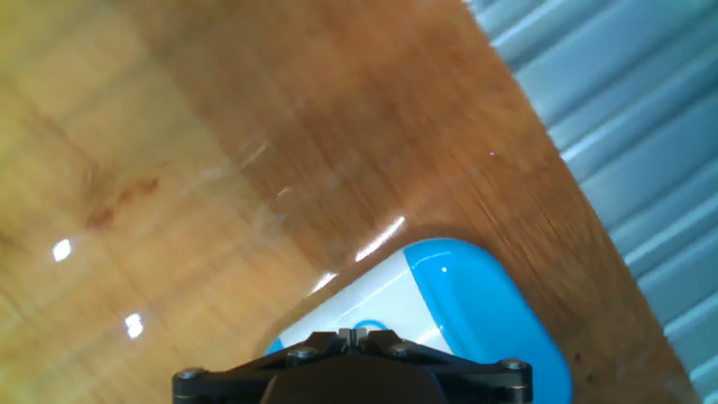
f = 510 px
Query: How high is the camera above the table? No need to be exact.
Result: around 29 cm
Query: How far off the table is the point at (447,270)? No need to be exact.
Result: around 2 cm
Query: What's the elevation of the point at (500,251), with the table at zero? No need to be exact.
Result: around 0 cm
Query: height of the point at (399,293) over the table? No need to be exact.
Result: around 2 cm
